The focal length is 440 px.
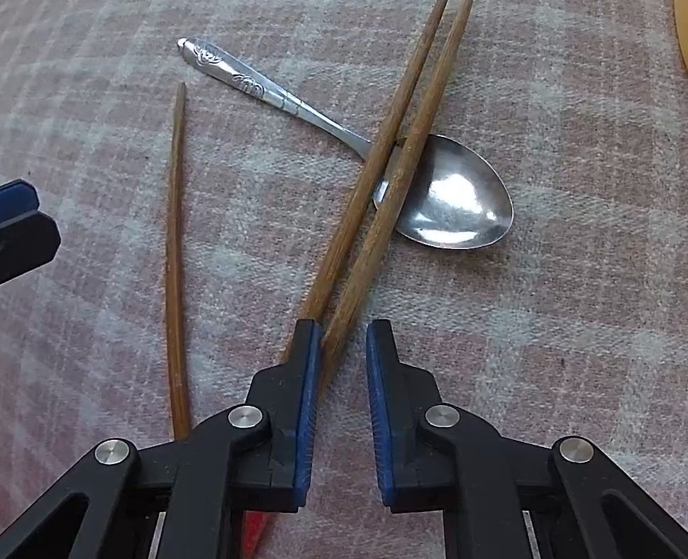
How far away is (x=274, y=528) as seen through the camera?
133 mm

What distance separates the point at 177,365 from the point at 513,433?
115 millimetres

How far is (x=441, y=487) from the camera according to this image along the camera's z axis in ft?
0.232

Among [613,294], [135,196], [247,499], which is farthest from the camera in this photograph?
[135,196]

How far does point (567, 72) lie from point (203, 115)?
14.3 centimetres

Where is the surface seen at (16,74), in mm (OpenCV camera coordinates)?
(-229, -132, 214)

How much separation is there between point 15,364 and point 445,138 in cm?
22.4

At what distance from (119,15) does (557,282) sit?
10.02 inches

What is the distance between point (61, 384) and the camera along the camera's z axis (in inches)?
6.44

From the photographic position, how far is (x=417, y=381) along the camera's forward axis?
98 mm

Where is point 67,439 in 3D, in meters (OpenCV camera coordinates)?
(-0.123, 0.077, 0.159)

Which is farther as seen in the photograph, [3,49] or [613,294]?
[3,49]

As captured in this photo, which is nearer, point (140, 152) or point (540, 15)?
point (540, 15)

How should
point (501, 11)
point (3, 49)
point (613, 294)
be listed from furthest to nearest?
point (3, 49), point (501, 11), point (613, 294)

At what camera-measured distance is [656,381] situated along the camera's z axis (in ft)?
0.359

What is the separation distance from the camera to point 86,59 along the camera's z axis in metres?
0.192

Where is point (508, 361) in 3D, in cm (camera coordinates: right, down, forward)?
(4.9, 2.6, 12.4)

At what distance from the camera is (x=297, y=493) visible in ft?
0.235

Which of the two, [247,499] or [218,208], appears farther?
[218,208]

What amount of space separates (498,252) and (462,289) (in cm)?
1.6

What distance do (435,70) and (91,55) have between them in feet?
0.623

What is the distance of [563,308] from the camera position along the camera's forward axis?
0.121 meters

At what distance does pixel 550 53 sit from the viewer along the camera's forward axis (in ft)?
0.431
